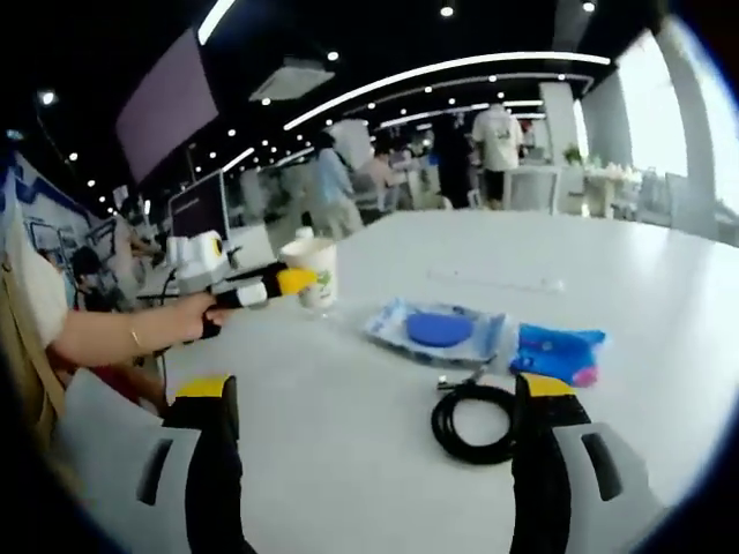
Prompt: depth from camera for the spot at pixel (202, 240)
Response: 0.24 metres

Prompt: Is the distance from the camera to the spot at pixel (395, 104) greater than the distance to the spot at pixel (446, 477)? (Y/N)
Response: Y

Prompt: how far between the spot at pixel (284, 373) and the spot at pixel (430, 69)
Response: 4.50 metres

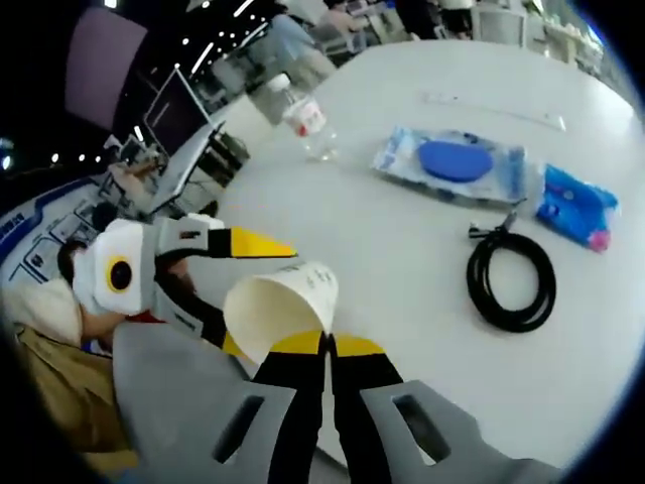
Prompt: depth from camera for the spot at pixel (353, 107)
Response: 0.44 metres

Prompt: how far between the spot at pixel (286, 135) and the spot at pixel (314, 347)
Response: 0.55 metres

